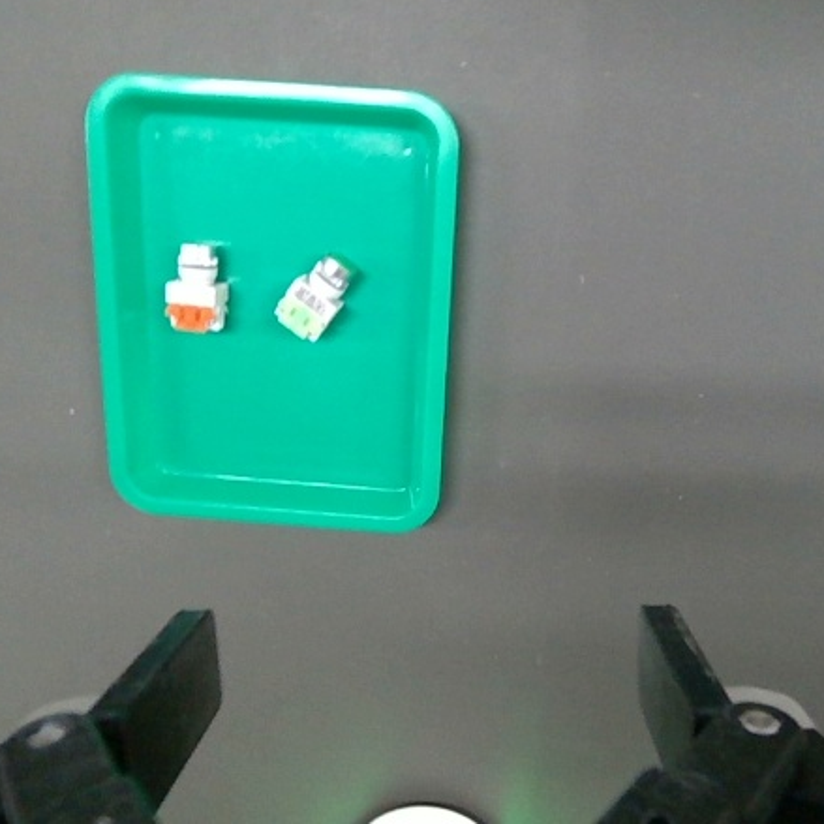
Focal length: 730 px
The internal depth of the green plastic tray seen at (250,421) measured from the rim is 3 centimeters.
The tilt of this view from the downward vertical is 19 degrees.
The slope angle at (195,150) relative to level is 1 degree.
